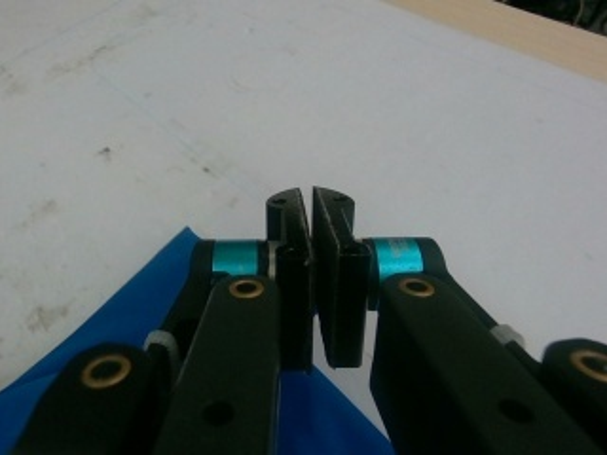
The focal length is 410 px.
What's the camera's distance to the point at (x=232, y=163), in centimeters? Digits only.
25.0
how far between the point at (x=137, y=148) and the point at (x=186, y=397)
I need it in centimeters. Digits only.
24.5
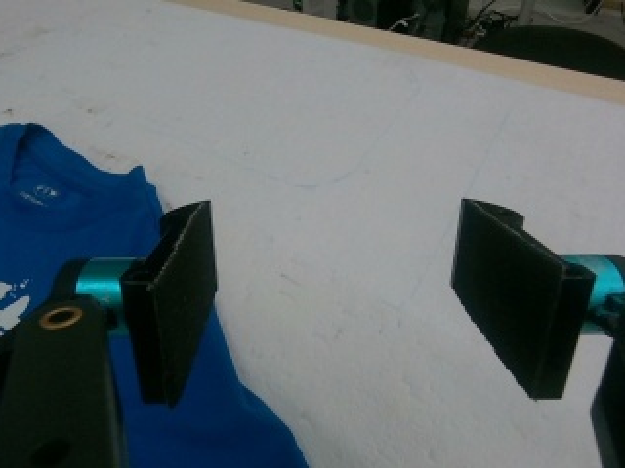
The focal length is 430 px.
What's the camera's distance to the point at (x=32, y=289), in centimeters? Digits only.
22.2
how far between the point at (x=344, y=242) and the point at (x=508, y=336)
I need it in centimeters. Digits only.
16.0
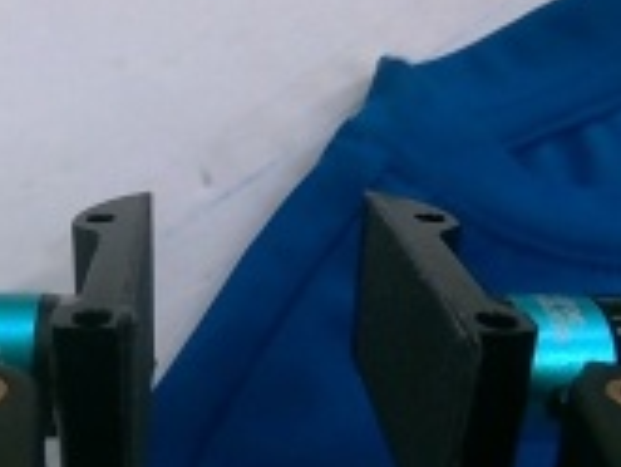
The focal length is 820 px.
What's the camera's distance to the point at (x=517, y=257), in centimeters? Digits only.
12.7
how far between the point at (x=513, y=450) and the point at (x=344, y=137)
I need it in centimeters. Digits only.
7.1
